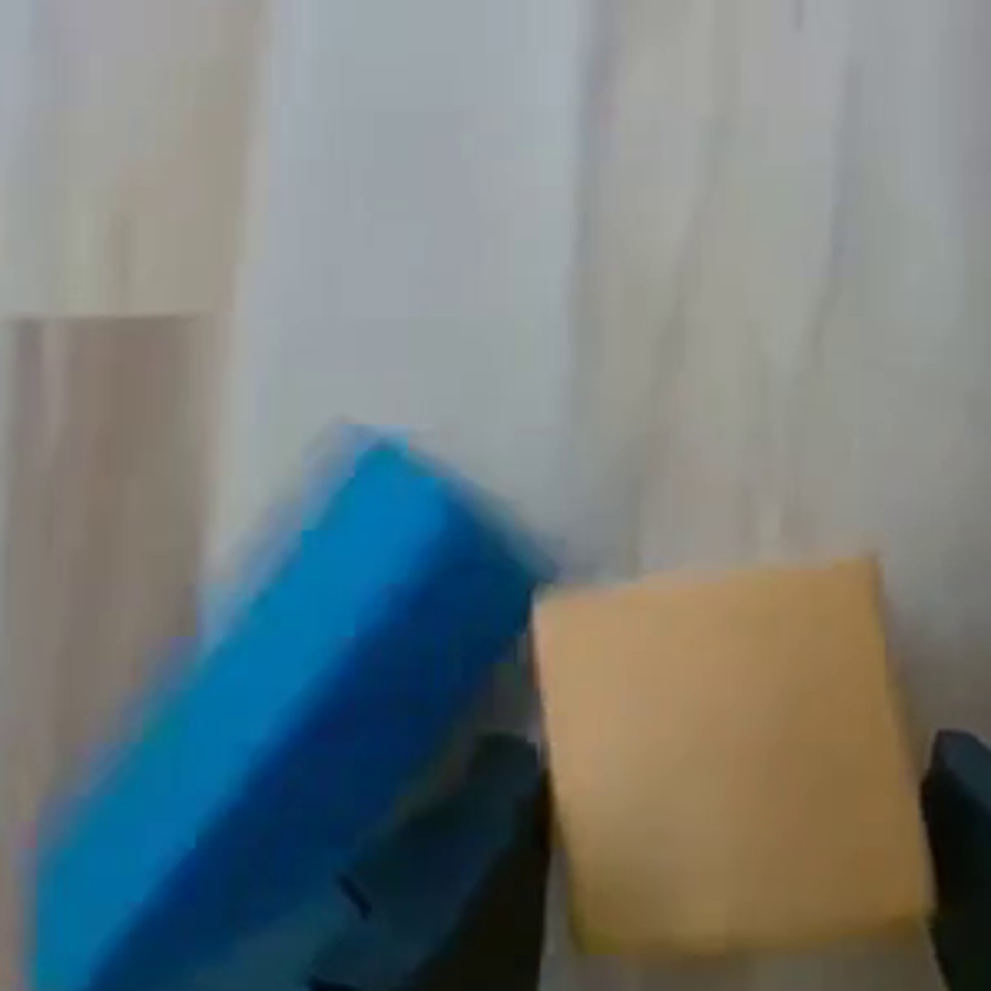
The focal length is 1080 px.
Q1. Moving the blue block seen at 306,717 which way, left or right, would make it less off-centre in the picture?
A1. Right

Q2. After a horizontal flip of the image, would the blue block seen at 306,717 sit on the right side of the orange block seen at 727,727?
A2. Yes

